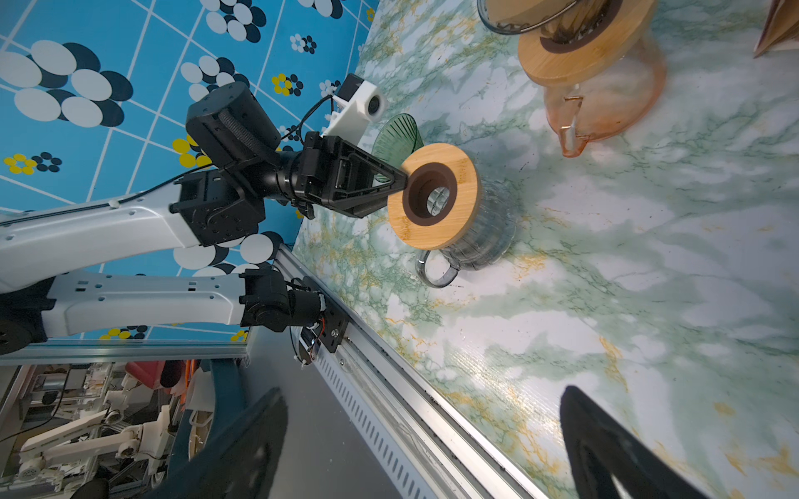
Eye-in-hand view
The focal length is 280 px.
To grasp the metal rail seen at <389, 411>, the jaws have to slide left.
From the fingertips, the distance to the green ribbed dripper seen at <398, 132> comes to 14.9 in.
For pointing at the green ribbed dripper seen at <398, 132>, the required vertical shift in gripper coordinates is up.
